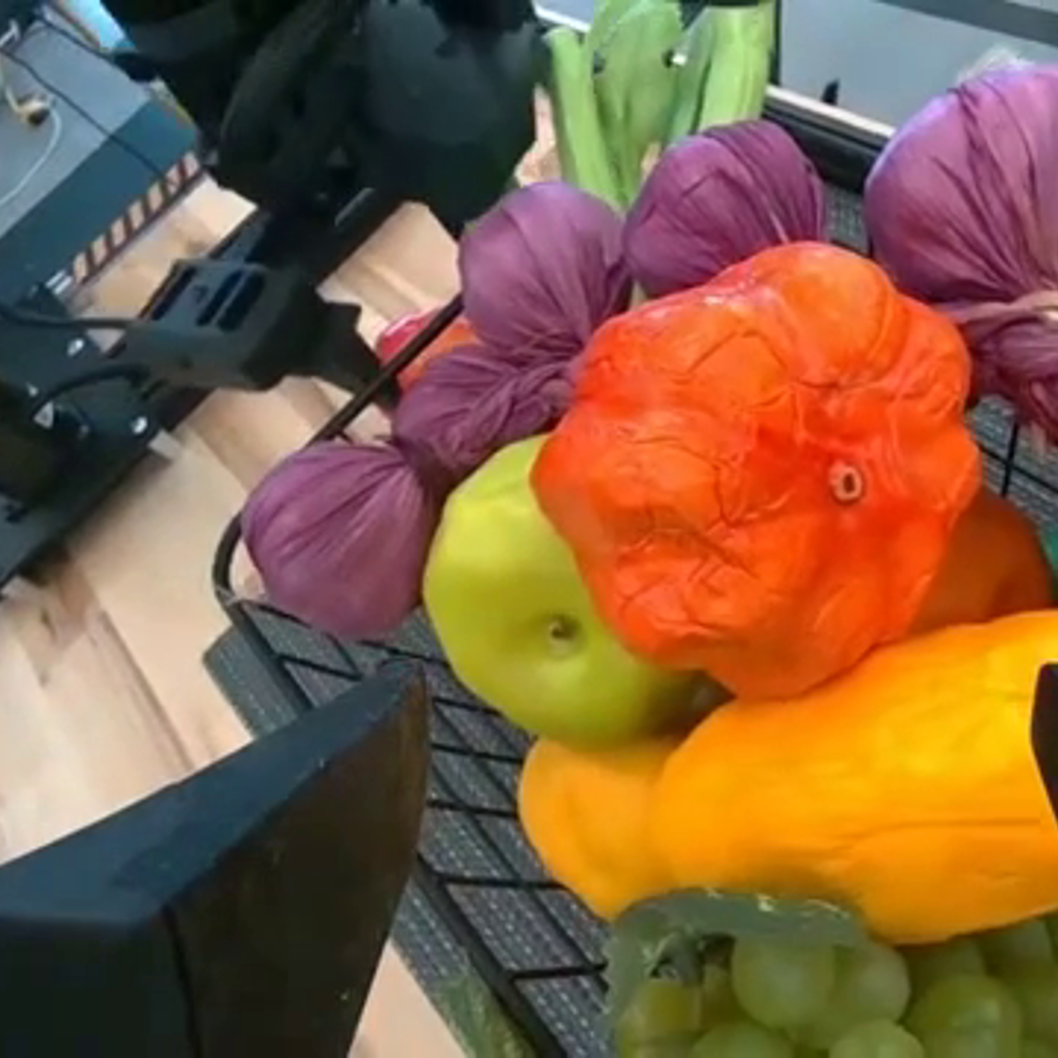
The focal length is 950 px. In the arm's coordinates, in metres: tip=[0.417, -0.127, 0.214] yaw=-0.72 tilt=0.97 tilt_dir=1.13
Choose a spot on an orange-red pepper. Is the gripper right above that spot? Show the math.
Orange-red pepper: pixel (750, 483)
Going straight down, the gripper lands at: (863, 838)
Offset right in the image: about -0.004 m
Offset up in the image: about 0.043 m
Image right, in the arm's axes = (cos(yaw), sin(yaw)) = (cos(-0.72), sin(-0.72)) = (0.752, -0.659)
Image up, in the arm's axes = (-sin(yaw), cos(yaw)) = (0.659, 0.752)
Move = offset right * image right + offset up * image up = -0.004 * (0.752, -0.659) + 0.043 * (0.659, 0.752) = (0.025, 0.035) m
Goal = tip + move = (0.417, -0.127) + (0.025, 0.035) = (0.442, -0.092) m
Length of the move = sqrt(0.025^2 + 0.035^2) = 0.043 m
Lined up (within 0.02 m)? 0.043 >= 0.02, so no
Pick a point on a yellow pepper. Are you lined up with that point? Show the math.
Yellow pepper: pixel (930, 768)
Going straight down, the gripper lands at: (863, 838)
Offset right in the image: about 0.013 m
Offset up in the image: about 0.010 m
Image right, in the arm's axes = (cos(yaw), sin(yaw)) = (cos(-0.72), sin(-0.72)) = (0.752, -0.659)
Image up, in the arm's axes = (-sin(yaw), cos(yaw)) = (0.659, 0.752)
Move = offset right * image right + offset up * image up = 0.013 * (0.752, -0.659) + 0.010 * (0.659, 0.752) = (0.016, -0.001) m
Goal = tip + move = (0.417, -0.127) + (0.016, -0.001) = (0.433, -0.128) m
Length of the move = sqrt(0.016^2 + (-0.001)^2) = 0.016 m
Lined up (within 0.02 m)? 0.016 < 0.02, so yes
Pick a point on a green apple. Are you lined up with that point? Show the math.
Green apple: pixel (518, 601)
Going straight down, the gripper lands at: (863, 838)
Offset right in the image: about -0.066 m
Offset up in the image: about 0.053 m
Image right, in the arm's axes = (cos(yaw), sin(yaw)) = (cos(-0.72), sin(-0.72)) = (0.752, -0.659)
Image up, in the arm's axes = (-sin(yaw), cos(yaw)) = (0.659, 0.752)
Move = offset right * image right + offset up * image up = -0.066 * (0.752, -0.659) + 0.053 * (0.659, 0.752) = (-0.015, 0.083) m
Goal = tip + move = (0.417, -0.127) + (-0.015, 0.083) = (0.402, -0.044) m
Length of the move = sqrt((-0.015)^2 + 0.083^2) = 0.084 m
Lined up (within 0.02 m)? 0.084 >= 0.02, so no
